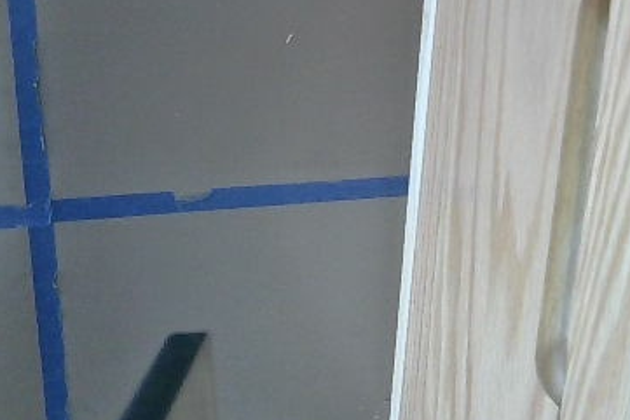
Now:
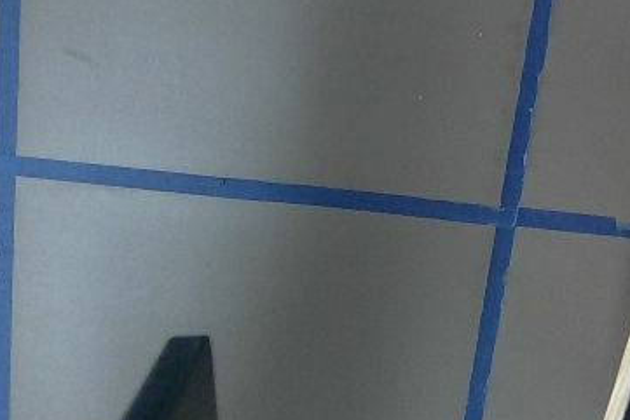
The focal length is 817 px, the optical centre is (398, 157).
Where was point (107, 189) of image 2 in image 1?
out of view
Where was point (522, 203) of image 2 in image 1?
[54, 194]
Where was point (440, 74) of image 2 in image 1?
out of view
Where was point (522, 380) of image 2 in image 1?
[110, 397]
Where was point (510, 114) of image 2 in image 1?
[10, 92]
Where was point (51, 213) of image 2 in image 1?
out of view
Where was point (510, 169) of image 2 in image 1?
[28, 158]
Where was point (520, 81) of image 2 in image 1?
[12, 51]
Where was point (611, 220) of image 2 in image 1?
[168, 195]
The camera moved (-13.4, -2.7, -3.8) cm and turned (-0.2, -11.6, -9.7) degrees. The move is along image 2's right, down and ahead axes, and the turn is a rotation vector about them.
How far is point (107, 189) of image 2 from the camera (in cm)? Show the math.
Match in image 1: out of view, so can't triangulate
Estimated depth ≈ 38.9 cm
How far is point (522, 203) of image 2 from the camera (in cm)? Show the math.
Match in image 1: (54, 194)
Lens distortion: small
Corrected for the turn = (54, 194) rotated by (0.2, 11.6, 9.7) degrees = (234, 148)
Shift in x = 234 - 522 = -288 px
Pixels from centre = 234 - 398 = -164 px
Depth = (focal length × move right - pixels from centre × move ahead) / shift = (817 × (-13.4) - (-164) × (-3.8)) / (-288) = (-10947.8 - 623.2) / (-288) = -11571 / (-288) = 40.2 cm
